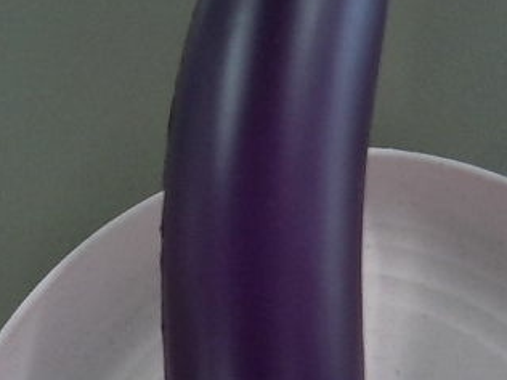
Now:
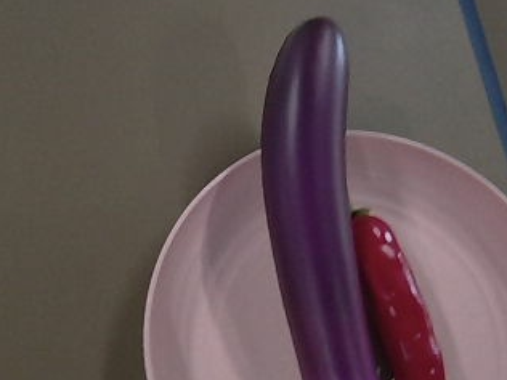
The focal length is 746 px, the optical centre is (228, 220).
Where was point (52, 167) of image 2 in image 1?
out of view
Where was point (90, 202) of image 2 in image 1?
out of view
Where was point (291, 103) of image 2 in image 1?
moved
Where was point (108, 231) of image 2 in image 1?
out of view
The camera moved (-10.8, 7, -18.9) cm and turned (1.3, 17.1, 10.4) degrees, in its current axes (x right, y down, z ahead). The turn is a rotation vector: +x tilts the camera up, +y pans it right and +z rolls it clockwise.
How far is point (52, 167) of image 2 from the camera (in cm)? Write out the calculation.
Same point in image 1: out of view, so can't triangulate
Depth: about 39.2 cm
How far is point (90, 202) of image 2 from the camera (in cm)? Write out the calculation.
Same point in image 1: out of view, so can't triangulate
Depth: about 39.0 cm
